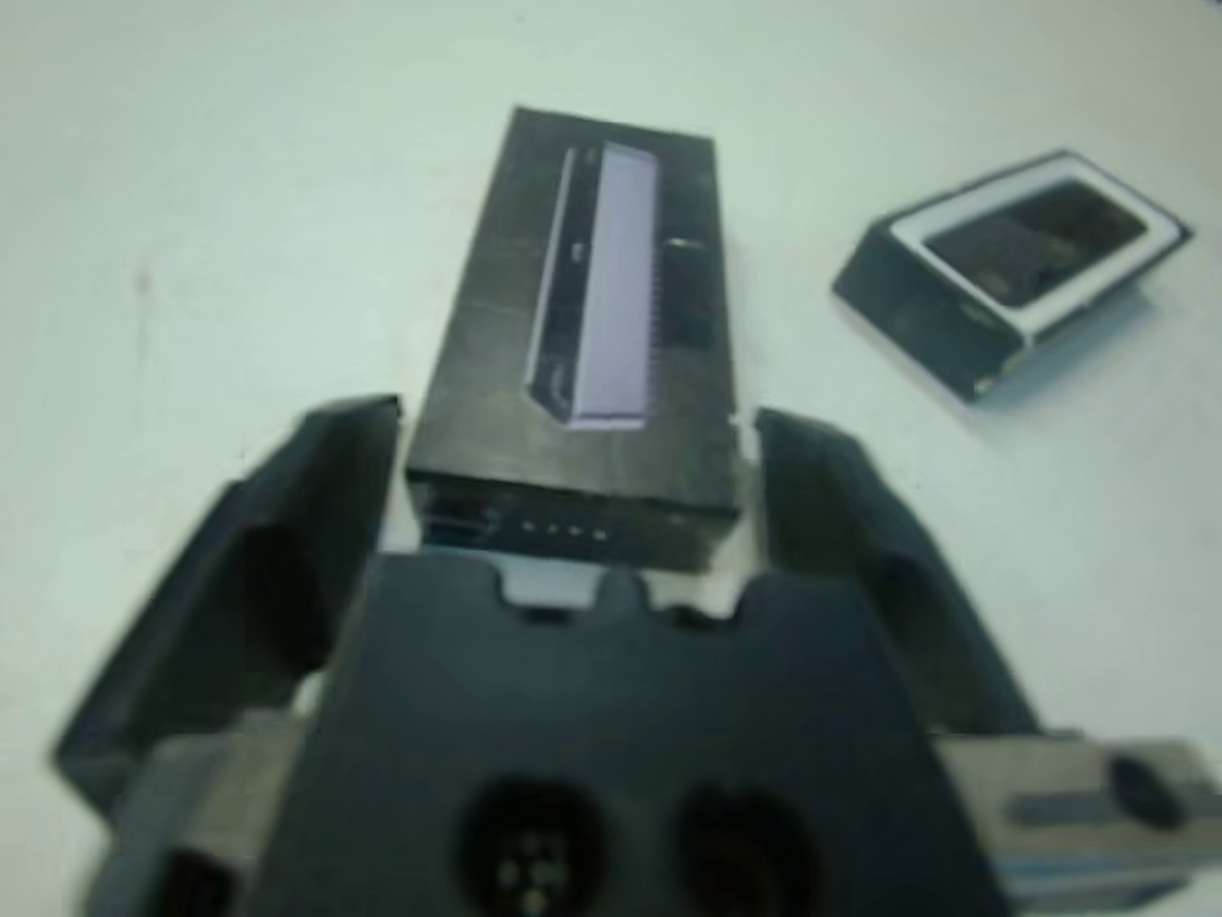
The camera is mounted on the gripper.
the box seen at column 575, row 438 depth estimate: 89 mm.
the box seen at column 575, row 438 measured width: 50 mm.
